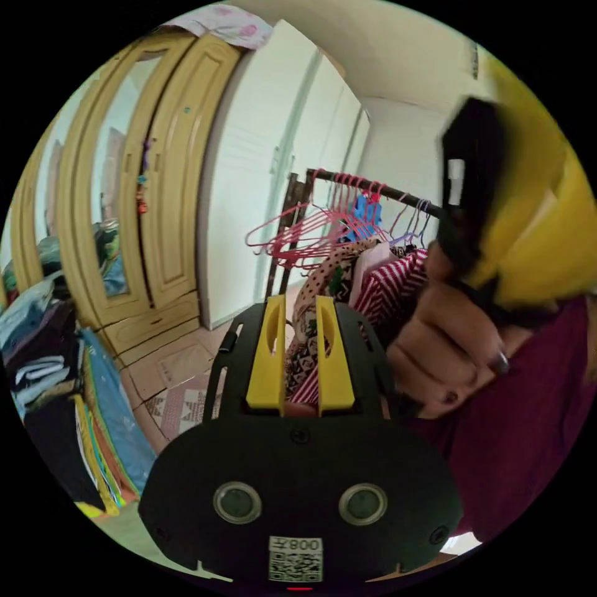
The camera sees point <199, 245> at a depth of 1.435 metres.
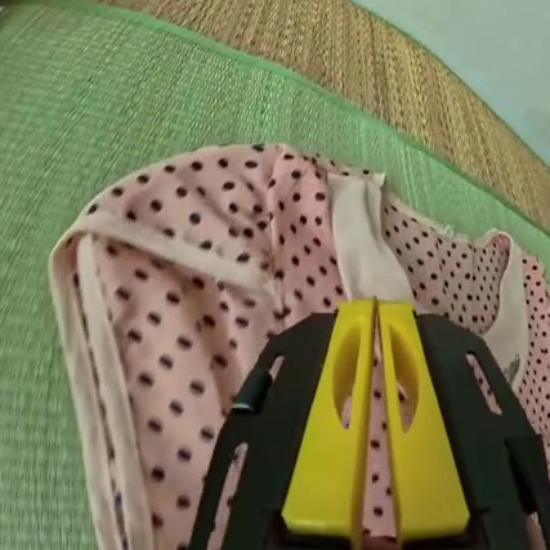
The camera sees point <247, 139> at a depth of 0.314 metres.
